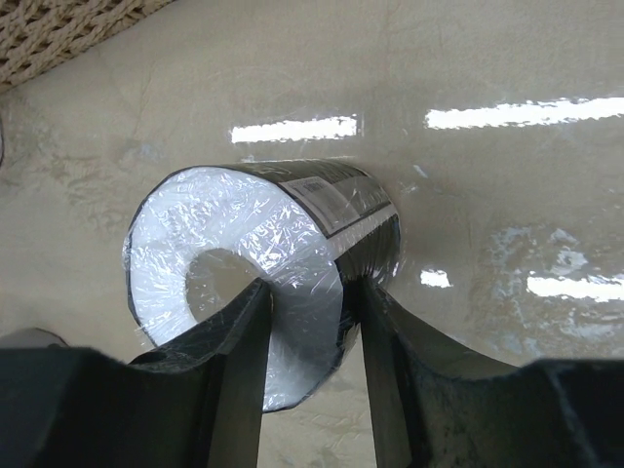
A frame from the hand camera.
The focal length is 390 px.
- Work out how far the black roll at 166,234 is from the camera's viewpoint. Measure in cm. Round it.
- It's about 15 cm away.
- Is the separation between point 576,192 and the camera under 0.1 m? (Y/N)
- N
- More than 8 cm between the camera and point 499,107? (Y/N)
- Y
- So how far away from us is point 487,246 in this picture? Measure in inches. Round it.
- 8 in.
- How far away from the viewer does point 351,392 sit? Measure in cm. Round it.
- Estimated at 26 cm.
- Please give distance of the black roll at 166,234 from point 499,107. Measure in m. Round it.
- approx 0.17 m
